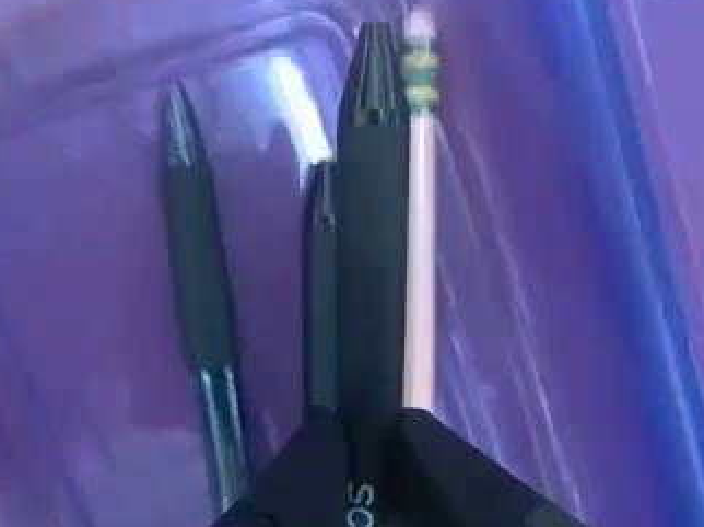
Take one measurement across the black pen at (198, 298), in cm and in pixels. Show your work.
True size ≈ 1.1 cm
Endpoints: (177, 302), (230, 293)
Size in the image = sqrt((230 - 177)^2 + (302 - 293)^2) = 54 px
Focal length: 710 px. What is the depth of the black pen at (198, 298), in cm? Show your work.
Distance from the camera = focal length * true size / size in the image = 710 * 1.1 / 54 = 14.5 cm
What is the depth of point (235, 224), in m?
0.145
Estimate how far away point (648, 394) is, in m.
0.162
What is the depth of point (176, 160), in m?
0.138
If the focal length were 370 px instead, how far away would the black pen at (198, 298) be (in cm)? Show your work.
Distance from the camera = focal length * true size / size in the image = 370 * 1.1 / 54 = 7.5 cm
